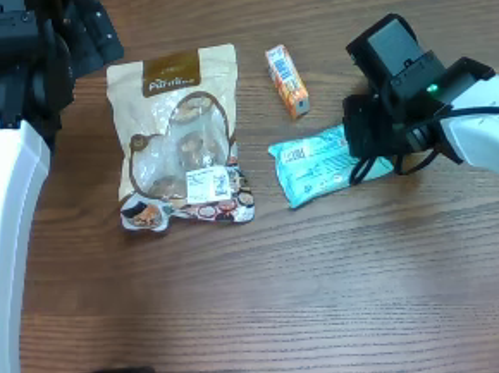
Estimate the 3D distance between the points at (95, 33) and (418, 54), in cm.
29.0
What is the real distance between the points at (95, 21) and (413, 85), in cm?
28.9
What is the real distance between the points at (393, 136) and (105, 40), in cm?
28.7
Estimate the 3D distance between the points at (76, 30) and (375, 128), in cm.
30.7
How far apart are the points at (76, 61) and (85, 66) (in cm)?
0.8
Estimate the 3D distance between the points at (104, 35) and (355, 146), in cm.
27.2
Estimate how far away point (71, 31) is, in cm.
67.1
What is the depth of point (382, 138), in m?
0.804
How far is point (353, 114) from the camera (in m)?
0.818
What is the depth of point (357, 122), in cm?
81.7
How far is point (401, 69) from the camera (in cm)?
71.0
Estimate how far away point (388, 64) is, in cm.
70.8
